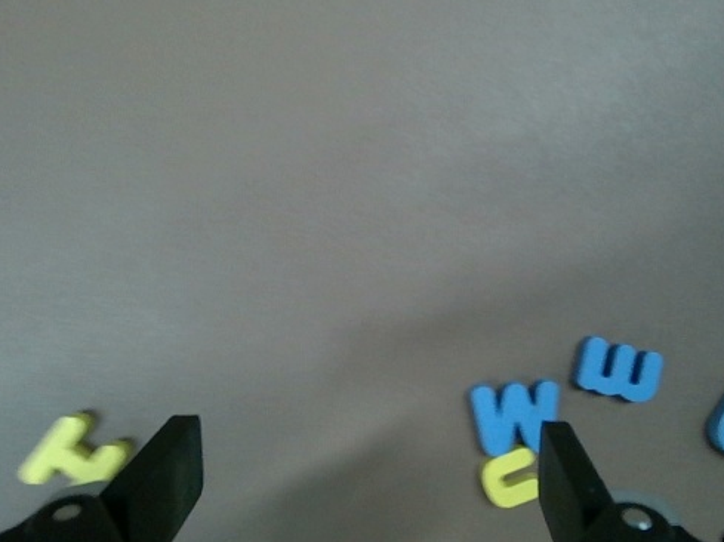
How far is the blue m-shaped letter at column 523, row 410 beyond where the jaws currently end, along the gripper axis? (Unit: inches)
Answer: 3.5 in.
